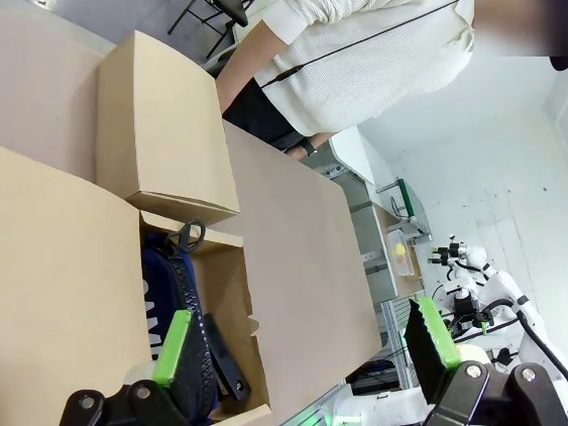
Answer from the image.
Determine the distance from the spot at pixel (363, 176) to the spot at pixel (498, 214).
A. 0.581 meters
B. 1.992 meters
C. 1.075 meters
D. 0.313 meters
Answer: B. 1.992 meters
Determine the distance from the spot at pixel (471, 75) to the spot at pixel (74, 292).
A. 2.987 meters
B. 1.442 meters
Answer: A. 2.987 meters
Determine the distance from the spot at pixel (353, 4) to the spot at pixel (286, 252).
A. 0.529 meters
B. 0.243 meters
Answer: A. 0.529 meters
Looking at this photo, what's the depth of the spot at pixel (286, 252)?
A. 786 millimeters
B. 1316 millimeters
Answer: A. 786 millimeters
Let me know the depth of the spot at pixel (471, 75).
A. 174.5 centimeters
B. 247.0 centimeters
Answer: B. 247.0 centimeters
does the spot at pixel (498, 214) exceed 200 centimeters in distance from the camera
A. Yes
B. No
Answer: A. Yes
